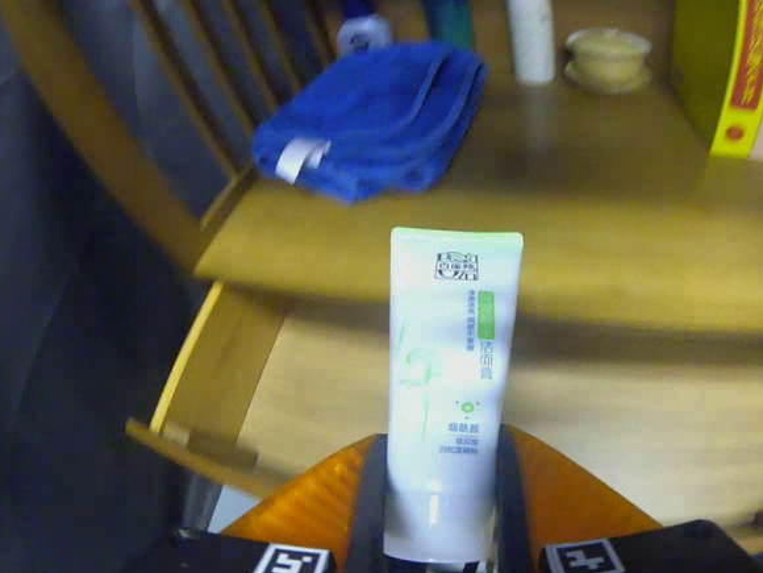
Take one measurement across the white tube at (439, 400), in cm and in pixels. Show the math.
Real size ≈ 3.2 cm
Opposite edges: (388, 399), (501, 403)
Size in the image = √((501 − 388)² + (403 − 399)²) = 113 px
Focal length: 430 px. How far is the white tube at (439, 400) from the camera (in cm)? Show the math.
Depth = focal length × real size ÷ size in the image = 430 × 3.2 ÷ 113 = 12.2 cm
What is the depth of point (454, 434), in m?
0.114
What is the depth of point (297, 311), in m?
0.505
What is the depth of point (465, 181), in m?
0.406
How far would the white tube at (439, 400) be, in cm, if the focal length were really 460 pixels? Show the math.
Depth = focal length × real size ÷ size in the image = 460 × 3.2 ÷ 113 = 13.0 cm
